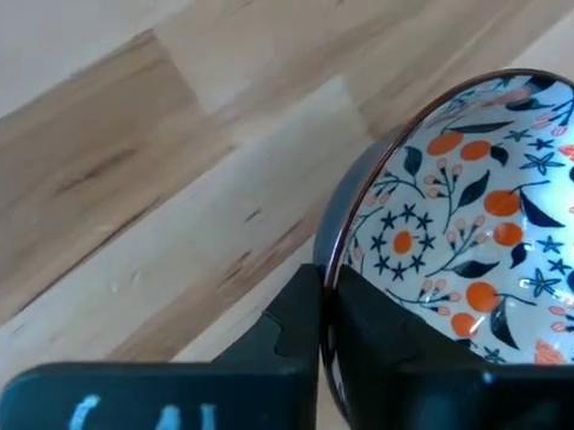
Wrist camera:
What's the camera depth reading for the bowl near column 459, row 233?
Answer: The camera is 15.0 cm from the bowl near column 459, row 233.
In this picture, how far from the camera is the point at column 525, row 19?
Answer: Approximately 17.3 cm.
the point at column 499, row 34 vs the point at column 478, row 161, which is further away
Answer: The point at column 499, row 34 is the more distant one.
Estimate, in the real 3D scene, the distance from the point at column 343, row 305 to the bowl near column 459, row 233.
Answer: Around 8.7 cm, point to point.
